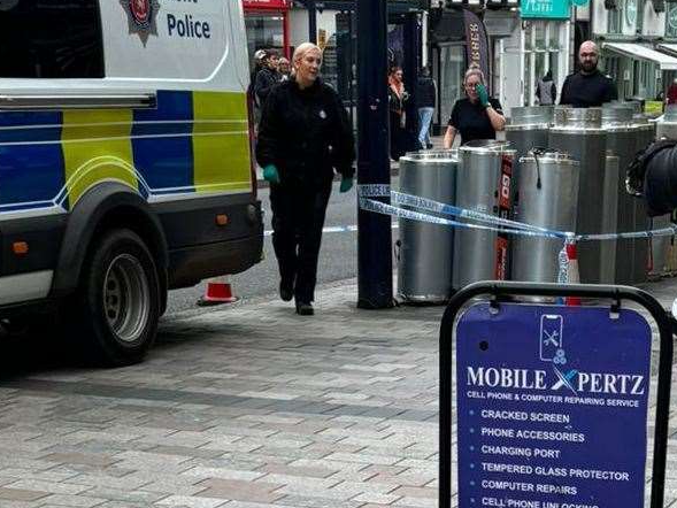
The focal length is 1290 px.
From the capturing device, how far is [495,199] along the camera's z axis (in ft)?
31.1

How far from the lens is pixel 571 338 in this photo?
138 inches

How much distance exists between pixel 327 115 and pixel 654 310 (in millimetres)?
6070

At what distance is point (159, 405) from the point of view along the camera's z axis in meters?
6.59

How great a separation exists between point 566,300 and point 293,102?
18.9 feet

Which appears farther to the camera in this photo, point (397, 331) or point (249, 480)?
point (397, 331)

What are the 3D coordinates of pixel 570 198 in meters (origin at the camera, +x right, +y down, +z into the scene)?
(1.69, -0.41, 9.42)

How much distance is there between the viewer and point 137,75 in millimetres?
7547

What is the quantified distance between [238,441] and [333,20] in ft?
90.3

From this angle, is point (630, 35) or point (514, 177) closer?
point (514, 177)

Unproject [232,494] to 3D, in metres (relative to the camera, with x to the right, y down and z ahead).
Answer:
(-0.41, 0.93, 5.13)

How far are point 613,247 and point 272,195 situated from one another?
262cm

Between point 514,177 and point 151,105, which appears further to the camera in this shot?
point 514,177

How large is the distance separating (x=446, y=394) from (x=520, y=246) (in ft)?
19.3

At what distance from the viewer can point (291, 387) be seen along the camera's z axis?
6991 millimetres

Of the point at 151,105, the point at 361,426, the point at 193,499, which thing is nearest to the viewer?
the point at 193,499

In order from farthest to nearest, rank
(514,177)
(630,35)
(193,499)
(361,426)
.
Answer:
(630,35)
(514,177)
(361,426)
(193,499)

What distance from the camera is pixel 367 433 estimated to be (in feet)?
19.8

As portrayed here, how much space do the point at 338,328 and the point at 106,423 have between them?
2965 millimetres

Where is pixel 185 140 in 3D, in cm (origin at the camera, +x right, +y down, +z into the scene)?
(-95, -70, 801)

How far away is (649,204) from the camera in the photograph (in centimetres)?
778

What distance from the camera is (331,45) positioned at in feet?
105

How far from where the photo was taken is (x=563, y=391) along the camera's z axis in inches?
140
